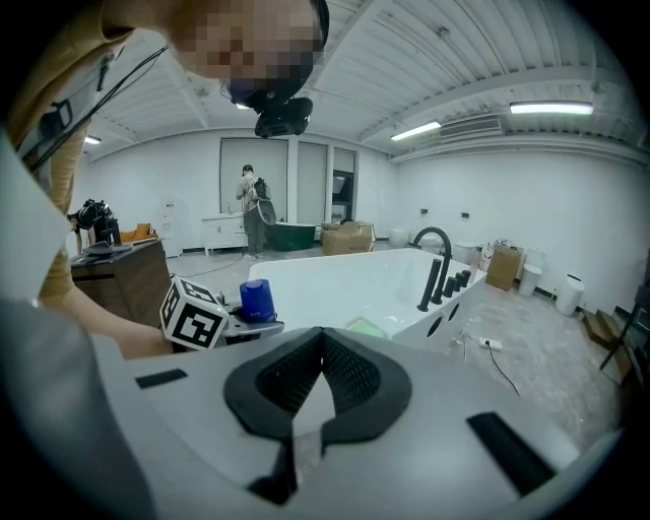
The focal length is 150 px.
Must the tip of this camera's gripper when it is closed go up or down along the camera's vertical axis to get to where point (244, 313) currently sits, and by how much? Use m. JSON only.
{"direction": "down", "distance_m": 0.050}

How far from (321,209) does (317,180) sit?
0.763 metres

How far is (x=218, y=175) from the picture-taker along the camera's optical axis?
276.4 cm

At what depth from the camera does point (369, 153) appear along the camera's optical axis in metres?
3.699

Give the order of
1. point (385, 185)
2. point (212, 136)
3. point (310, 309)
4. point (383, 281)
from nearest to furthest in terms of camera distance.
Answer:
1. point (310, 309)
2. point (383, 281)
3. point (212, 136)
4. point (385, 185)

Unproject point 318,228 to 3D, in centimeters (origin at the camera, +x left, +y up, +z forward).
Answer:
(14.8, 72.6, 391.3)

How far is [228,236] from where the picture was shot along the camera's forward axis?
2.754 metres

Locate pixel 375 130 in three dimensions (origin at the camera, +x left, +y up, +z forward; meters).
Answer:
(-1.131, 2.781, 2.749)

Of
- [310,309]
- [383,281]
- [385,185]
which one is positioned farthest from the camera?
[385,185]

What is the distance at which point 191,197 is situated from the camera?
266.5 cm

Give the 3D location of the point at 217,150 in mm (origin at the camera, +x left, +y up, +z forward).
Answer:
(2335, 2317, 2582)

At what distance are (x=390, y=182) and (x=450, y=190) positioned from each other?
1.756 meters

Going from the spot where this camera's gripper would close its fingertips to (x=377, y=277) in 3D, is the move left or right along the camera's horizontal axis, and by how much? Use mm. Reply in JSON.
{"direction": "right", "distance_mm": 452}

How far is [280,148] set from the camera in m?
3.123

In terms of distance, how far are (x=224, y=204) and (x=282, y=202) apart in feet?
4.458

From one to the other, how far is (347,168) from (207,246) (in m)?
3.877

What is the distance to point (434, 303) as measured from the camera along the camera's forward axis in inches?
20.55

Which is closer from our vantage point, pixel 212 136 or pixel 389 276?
pixel 389 276

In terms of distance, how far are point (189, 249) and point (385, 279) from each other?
4038mm

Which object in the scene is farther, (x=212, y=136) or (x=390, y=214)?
(x=390, y=214)

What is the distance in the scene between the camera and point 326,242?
2951mm

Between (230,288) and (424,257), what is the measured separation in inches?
83.85

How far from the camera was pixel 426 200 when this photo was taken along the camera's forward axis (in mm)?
3489

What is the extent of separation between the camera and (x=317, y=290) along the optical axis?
1020 mm

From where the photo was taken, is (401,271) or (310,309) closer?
(310,309)

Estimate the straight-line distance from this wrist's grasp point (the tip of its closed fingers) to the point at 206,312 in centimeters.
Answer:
15.8

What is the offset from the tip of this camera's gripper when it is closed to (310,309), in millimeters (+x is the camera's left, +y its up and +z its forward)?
(86, -305, 892)
